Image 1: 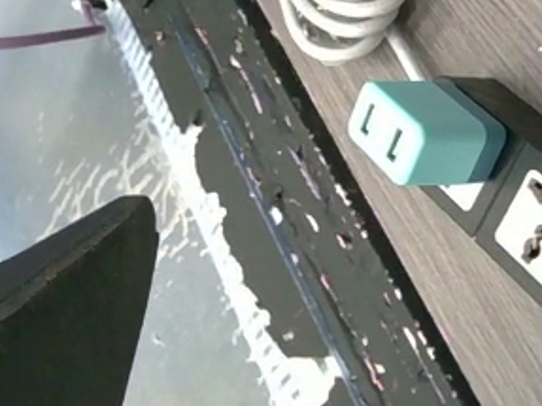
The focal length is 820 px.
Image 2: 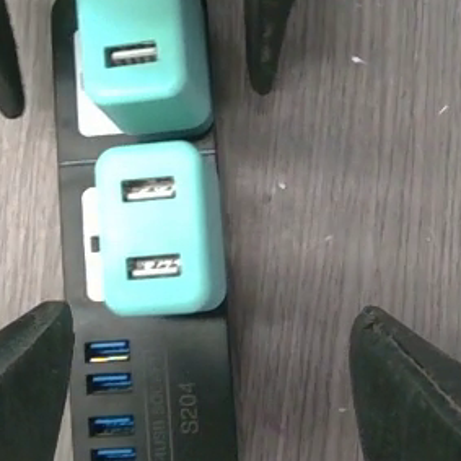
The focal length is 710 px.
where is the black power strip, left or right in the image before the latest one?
Right

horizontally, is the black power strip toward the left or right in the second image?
Left

